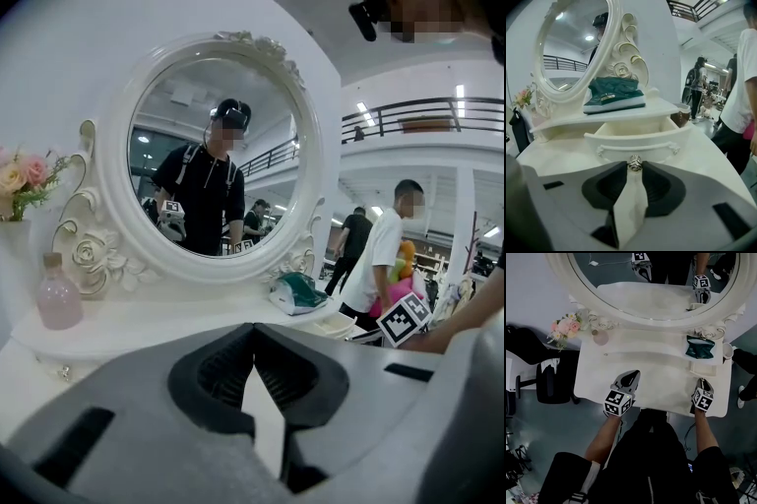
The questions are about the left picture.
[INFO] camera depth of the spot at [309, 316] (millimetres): 335
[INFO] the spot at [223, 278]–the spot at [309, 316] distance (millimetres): 229
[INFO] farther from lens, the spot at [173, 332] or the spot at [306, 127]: spot at [306, 127]
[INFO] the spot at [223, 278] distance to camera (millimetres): 318
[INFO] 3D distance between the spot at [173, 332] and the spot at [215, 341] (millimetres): 192
